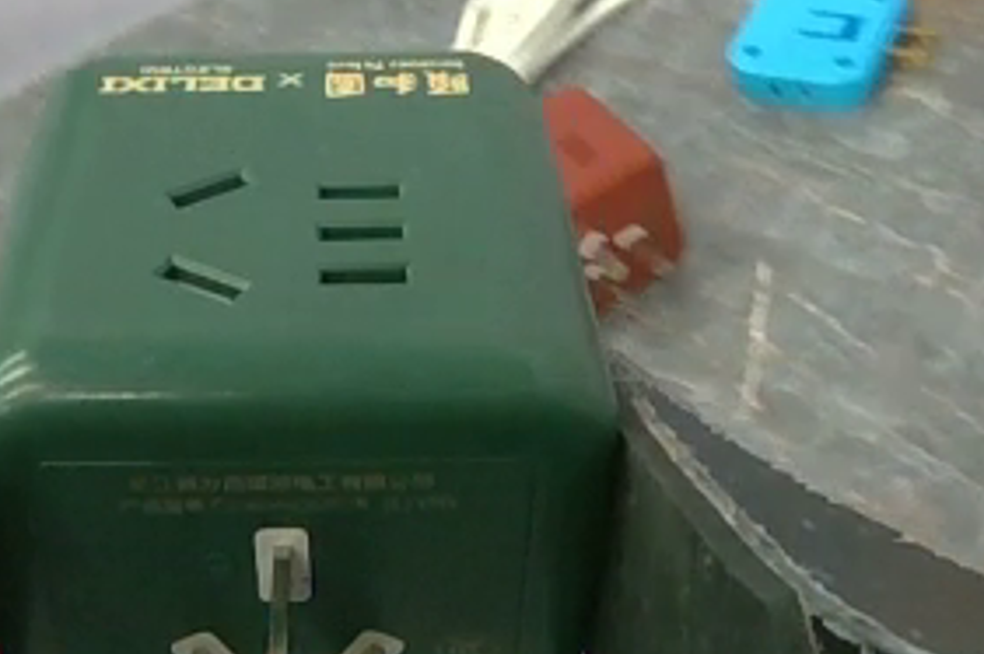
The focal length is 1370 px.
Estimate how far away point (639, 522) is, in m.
0.105
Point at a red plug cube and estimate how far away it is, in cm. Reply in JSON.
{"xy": [618, 180], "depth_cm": 46.1}
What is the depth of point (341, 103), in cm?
14.2
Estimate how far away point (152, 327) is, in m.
0.114
